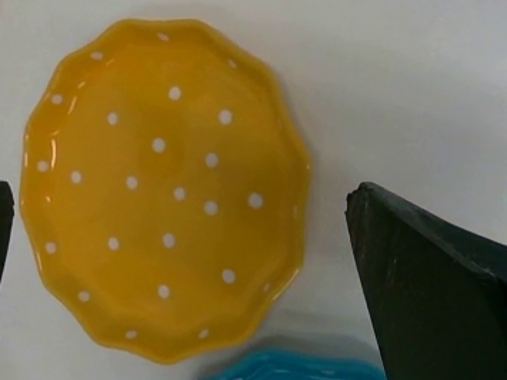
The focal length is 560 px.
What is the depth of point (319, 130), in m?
0.30
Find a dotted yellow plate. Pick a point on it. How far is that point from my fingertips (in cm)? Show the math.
Where the fingertips would meet: pixel (178, 194), depth ≈ 14.9 cm
Dotted yellow plate: pixel (166, 177), depth ≈ 32.9 cm
Forward = object depth - fingertip depth = 32.9 - 14.9 = 18.0 cm
Right of the fingertips ≈ -1.0 cm
Down from the fingertips ≈ 1.7 cm
Distance = sqrt(forward^2 + right^2 + down^2) = sqrt(18.0^2 + (-1.0)^2 + 1.7^2) = 18.1 cm
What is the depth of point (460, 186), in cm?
26.2
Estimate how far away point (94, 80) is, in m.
0.35
